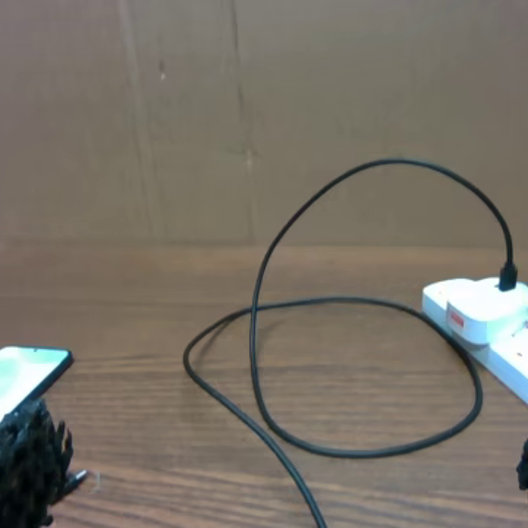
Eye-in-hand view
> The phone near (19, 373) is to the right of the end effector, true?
no
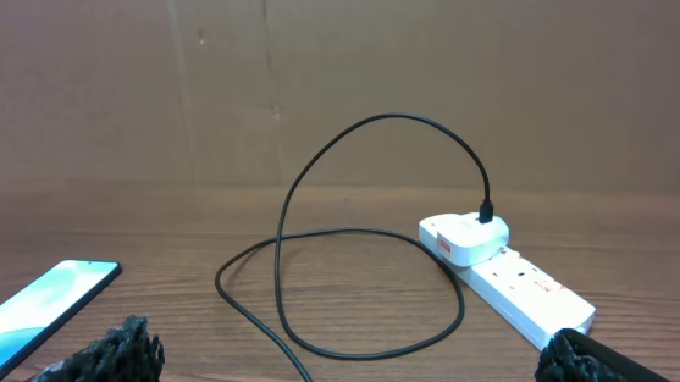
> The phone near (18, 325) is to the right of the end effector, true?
no
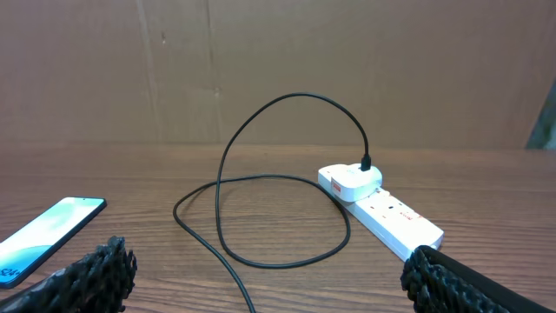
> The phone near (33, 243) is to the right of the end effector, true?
no
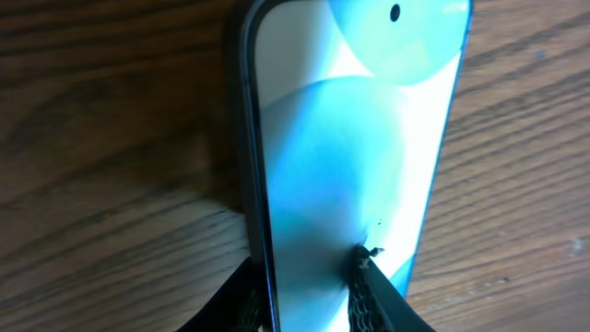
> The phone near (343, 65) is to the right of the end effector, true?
yes
